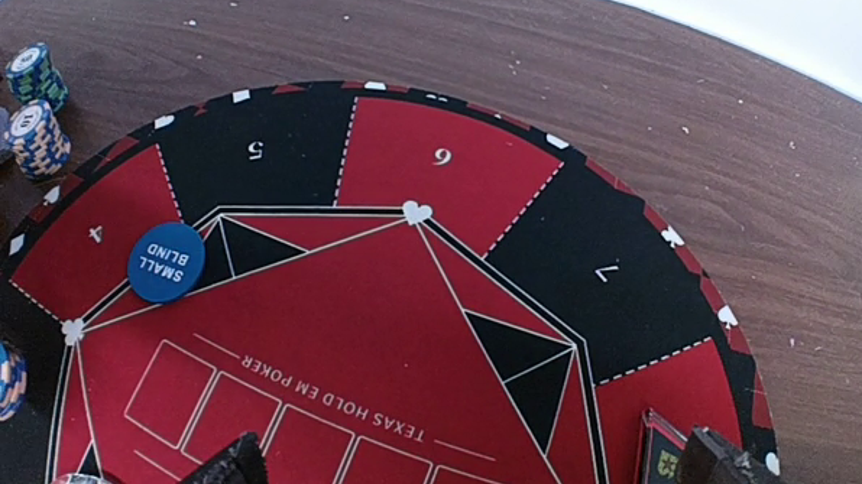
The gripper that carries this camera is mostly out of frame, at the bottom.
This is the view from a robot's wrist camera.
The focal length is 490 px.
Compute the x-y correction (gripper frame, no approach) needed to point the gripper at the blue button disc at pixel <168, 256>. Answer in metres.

left: 0.165m, then down: 0.029m

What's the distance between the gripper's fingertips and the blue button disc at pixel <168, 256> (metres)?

0.217m

